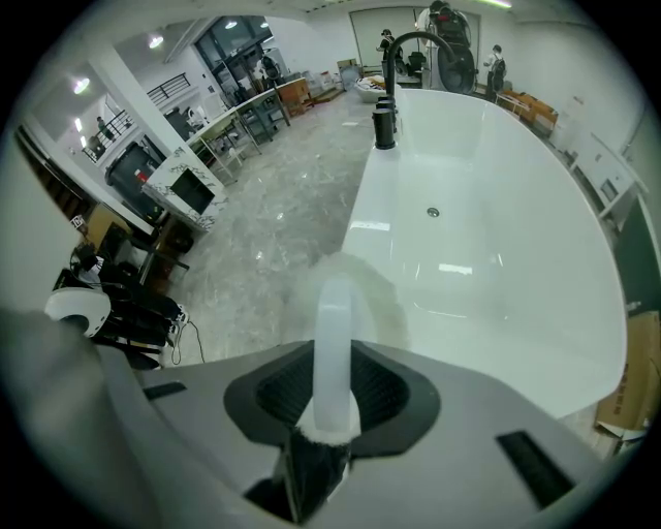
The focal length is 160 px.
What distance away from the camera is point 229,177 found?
1815 millimetres

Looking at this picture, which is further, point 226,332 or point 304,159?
point 304,159

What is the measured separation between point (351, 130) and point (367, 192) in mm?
1986

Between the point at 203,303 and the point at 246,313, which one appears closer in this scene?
the point at 246,313

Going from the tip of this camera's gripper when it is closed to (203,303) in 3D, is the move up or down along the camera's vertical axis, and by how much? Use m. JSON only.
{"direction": "down", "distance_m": 0.232}

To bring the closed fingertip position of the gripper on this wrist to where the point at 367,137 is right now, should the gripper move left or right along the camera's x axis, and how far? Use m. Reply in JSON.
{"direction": "right", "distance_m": 0.359}

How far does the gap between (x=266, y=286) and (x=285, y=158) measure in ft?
5.130

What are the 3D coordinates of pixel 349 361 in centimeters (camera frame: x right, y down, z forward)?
(0.9, 5.6, 8.5)

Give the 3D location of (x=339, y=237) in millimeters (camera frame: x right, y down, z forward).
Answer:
(31, -174, 912)

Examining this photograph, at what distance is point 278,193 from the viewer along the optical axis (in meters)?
1.275

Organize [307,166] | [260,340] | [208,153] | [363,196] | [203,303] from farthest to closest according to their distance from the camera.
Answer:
1. [208,153]
2. [307,166]
3. [203,303]
4. [260,340]
5. [363,196]

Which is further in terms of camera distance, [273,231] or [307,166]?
[307,166]

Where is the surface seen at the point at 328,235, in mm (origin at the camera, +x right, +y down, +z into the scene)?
(-31, -192, 938)

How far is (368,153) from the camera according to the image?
1223 millimetres

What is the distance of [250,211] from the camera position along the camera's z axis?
4.210 ft

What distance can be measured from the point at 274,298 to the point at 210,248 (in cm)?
98.3

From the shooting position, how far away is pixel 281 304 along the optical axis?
82.6cm

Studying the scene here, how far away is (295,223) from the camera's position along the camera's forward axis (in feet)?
3.446

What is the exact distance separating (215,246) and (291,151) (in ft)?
4.666

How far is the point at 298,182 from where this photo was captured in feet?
4.163

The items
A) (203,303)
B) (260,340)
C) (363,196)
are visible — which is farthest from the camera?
(203,303)

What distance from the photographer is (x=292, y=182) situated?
1.298 m

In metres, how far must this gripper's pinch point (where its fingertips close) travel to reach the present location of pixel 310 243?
0.874

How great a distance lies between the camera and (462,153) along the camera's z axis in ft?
2.458

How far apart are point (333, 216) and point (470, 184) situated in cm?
89.1

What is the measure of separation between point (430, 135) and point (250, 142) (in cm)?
231.2

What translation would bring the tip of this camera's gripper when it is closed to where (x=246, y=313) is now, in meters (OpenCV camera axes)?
(-0.527, 0.234, 0.751)
